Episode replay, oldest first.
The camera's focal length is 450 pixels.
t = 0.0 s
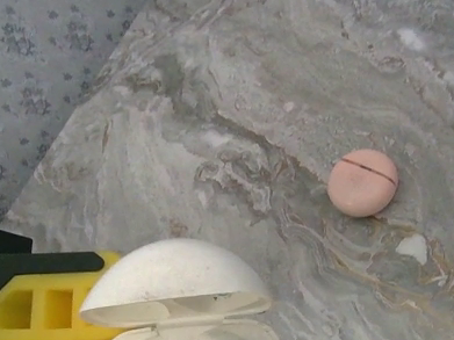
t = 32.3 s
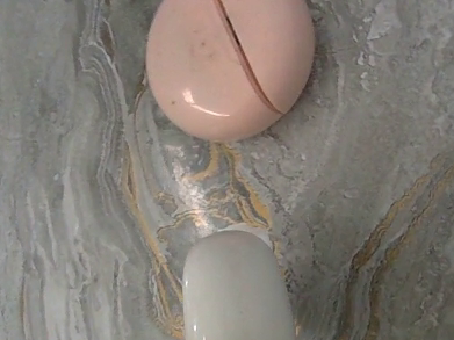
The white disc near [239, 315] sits 3.0 in from the camera.
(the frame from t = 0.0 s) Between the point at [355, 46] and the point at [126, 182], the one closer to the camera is the point at [355, 46].
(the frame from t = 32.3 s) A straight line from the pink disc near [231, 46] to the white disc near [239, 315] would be 2.8 in long.
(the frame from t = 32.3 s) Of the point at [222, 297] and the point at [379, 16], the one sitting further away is the point at [379, 16].
